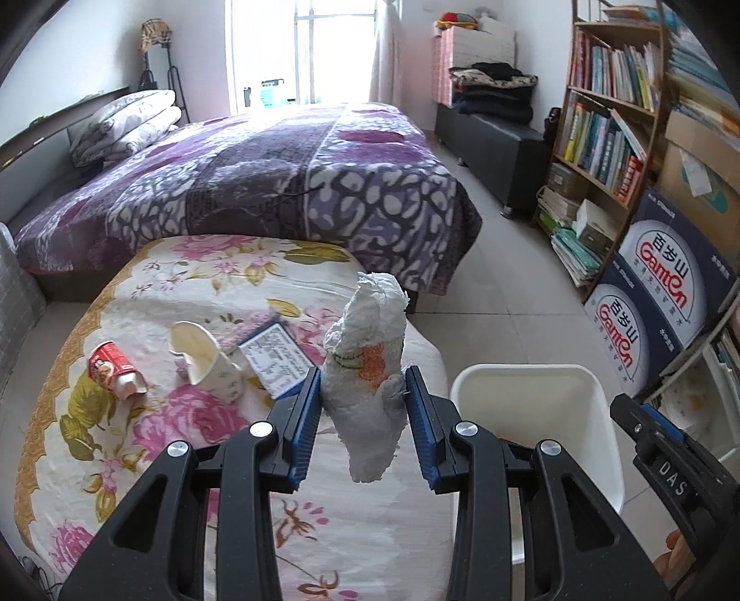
- The blue-edged printed carton near (275, 354) nearer to the lens than the torn cream paper cup near (206, 361)? Reply YES or NO.
- NO
- camera distance: the floral-print cloth-covered table near (173, 420) less than the orange stain near (370, 379)? Reply YES or NO.
- NO
- Of the two, the purple patterned bed near (259, 185) and the spot at (341, 525), which is closest to the camera?
- The spot at (341, 525)
- is the camera less than 80 cm away from the spot at (352, 99)
Reply YES or NO.
- NO
- Which one is closer up, the spot at (458, 454) or the spot at (431, 66)?
- The spot at (458, 454)
